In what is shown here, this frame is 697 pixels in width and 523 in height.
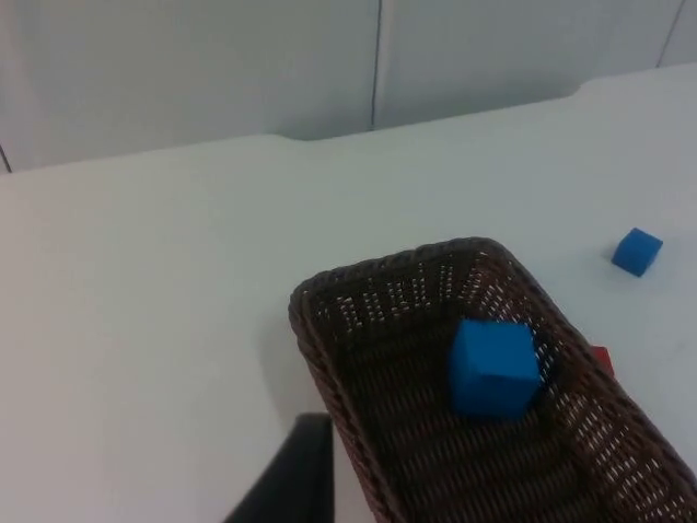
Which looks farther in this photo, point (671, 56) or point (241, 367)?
point (671, 56)

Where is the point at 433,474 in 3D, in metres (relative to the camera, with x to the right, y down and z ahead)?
(0.059, 0.148, 0.466)

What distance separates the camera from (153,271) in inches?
23.76

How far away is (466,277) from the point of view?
0.561m

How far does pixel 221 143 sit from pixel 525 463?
0.467 metres

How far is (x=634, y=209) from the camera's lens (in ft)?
2.276

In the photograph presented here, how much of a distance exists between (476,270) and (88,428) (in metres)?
0.323

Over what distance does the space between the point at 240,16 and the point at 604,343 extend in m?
0.452

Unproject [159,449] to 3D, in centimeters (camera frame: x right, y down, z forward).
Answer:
(-13.5, 13.4, 48.0)

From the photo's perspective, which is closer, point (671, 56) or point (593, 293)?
point (593, 293)

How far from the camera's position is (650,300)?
23.78 inches

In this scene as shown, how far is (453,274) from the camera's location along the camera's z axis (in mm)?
557

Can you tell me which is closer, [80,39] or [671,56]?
[80,39]

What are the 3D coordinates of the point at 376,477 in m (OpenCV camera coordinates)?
(0.017, 0.129, 0.400)

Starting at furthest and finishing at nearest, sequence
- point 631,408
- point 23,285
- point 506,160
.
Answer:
point 506,160
point 23,285
point 631,408

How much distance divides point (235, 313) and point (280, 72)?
0.934ft

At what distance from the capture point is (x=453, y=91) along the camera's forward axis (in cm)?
81.2

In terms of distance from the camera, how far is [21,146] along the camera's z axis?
26.76 inches

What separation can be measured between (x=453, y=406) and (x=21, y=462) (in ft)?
1.012

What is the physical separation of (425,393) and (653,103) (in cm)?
54.6

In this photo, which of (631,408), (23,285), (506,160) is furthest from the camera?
(506,160)

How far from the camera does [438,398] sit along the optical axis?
509 mm

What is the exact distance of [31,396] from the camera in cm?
50.7
